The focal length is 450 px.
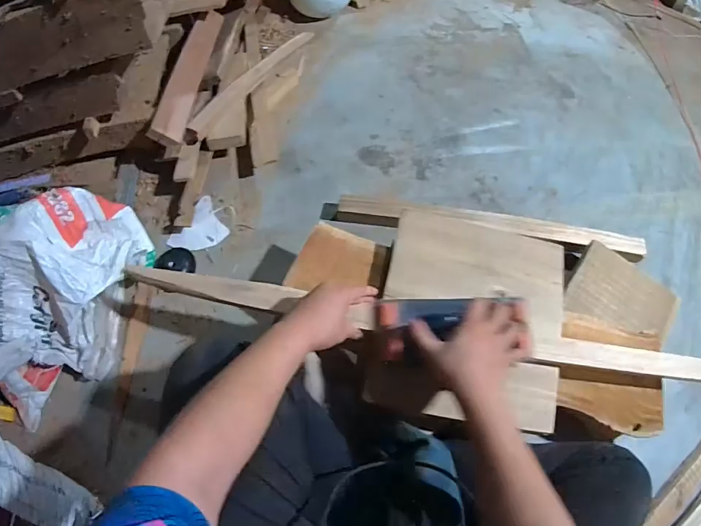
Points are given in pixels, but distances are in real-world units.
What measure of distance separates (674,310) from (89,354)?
109.6 centimetres

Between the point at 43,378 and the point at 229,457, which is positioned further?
the point at 43,378

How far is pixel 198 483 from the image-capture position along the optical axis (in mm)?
327

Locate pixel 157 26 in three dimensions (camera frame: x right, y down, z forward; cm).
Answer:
(-33.9, -40.3, 64.6)

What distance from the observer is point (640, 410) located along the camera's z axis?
62.1cm

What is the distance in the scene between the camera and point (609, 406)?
0.624 m

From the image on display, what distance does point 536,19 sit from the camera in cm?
121.9

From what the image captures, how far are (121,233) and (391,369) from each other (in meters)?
0.515

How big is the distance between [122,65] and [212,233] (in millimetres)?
372

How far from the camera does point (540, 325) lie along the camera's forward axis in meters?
0.640

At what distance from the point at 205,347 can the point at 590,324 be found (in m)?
0.601

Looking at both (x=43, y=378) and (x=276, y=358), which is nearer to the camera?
(x=276, y=358)

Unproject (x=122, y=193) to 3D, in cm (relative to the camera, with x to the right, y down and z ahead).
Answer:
(-47.2, -14.4, 84.0)

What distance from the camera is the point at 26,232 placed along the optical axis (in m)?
0.573

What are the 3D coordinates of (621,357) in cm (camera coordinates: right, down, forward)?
(43.1, 15.0, 61.6)

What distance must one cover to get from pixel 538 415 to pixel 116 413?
0.722 metres

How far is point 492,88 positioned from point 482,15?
364 mm

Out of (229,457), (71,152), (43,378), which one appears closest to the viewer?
(229,457)

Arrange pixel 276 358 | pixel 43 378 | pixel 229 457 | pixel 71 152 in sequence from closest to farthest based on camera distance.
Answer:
pixel 229 457 < pixel 276 358 < pixel 43 378 < pixel 71 152

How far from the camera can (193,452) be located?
34.5cm

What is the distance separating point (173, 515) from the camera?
27.2 centimetres

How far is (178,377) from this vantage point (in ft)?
1.701
